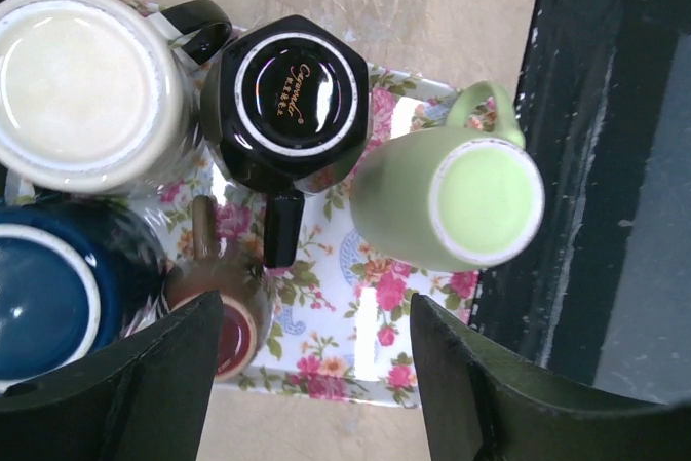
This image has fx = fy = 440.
1. From the camera's own point of view, is the small brown cup at (x=225, y=272) toward its left or right?
left
2. Suppose the photo is turned upside down. Does the dark blue mug at (x=32, y=282) end up nearer the top than the green mug at (x=446, y=190)?
yes
3. If a gripper meant to grasp the rightmost of the green mug at (x=446, y=190) or the small brown cup at (x=225, y=272) in the image slipped onto the other one, which did it end up grasping?
the small brown cup
4. Which way, right or left, would the green mug at (x=446, y=190) travel in the picture if someone kicked it straight at the cream mug at (x=77, y=87)?
left
5. Would a sideways shift to the camera's left take the gripper away from or toward the dark blue mug at (x=32, y=282)?
toward
